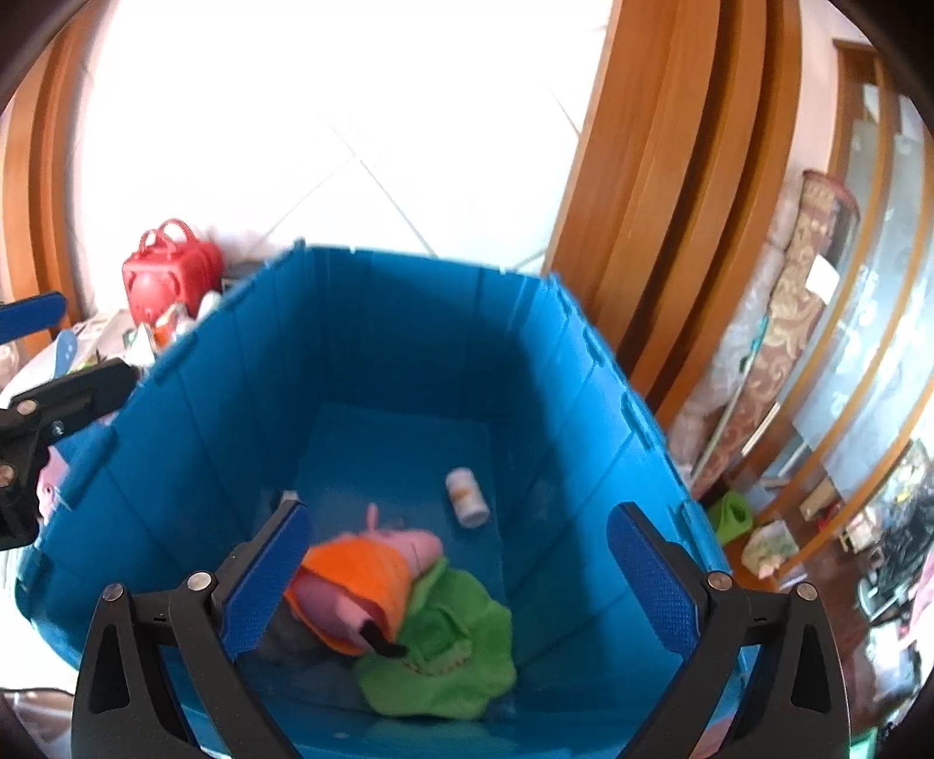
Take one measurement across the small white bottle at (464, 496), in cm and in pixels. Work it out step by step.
Real span ≈ 9.3 cm
Endpoints: (452, 469), (478, 526)
Apparent span = √((478 − 452)² + (526 − 469)²) = 63 px
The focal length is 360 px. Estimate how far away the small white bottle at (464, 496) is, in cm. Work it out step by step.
Distance from the camera = focal length × real span / apparent span = 360 × 9.3 / 63 = 53.1 cm
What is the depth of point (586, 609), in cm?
26.1
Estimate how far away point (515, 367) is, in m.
0.577
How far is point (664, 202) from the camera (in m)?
0.537
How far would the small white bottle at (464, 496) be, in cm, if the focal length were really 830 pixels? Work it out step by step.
Distance from the camera = focal length × real span / apparent span = 830 × 9.3 / 63 = 122.5 cm
